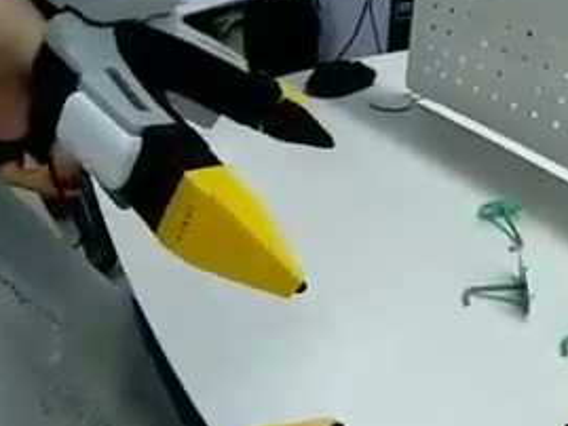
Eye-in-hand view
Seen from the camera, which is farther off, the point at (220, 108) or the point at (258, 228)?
The point at (220, 108)
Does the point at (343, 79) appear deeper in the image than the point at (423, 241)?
Yep
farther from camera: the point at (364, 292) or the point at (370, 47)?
The point at (370, 47)
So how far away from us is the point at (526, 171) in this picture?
38.1 centimeters
